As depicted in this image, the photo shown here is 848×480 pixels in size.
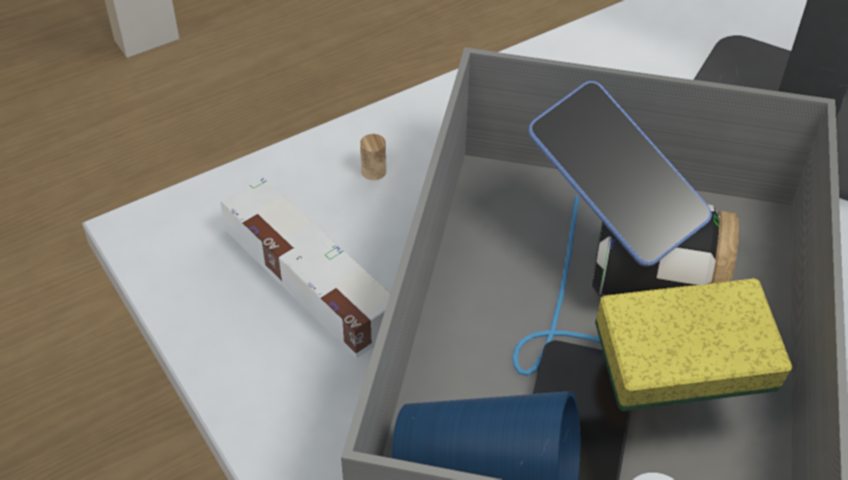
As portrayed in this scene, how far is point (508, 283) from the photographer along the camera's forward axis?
3.035 ft

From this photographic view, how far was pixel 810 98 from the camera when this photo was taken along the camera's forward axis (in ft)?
2.965

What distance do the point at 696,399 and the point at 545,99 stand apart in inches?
12.15

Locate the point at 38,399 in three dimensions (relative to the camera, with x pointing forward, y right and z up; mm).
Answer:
(1811, -615, -255)

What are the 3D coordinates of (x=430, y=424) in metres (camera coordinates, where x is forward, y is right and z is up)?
(0.757, 0.004, -0.123)

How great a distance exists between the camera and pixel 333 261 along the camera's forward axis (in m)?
0.895

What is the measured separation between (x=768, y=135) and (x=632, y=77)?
0.408 feet

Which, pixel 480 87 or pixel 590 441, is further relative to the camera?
pixel 480 87

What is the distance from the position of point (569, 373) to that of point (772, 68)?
16.94 inches

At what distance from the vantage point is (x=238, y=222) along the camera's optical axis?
36.57 inches

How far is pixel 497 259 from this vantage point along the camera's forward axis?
942mm

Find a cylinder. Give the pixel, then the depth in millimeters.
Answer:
(373, 156), 985 millimeters

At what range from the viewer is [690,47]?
1136 millimetres

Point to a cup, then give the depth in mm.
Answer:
(494, 436), 735 mm

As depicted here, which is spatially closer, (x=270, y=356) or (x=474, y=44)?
(x=270, y=356)

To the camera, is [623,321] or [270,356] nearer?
[623,321]

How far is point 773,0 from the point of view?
1.190 meters

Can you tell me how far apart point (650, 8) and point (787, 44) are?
14.3cm

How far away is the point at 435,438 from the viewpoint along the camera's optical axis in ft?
2.462
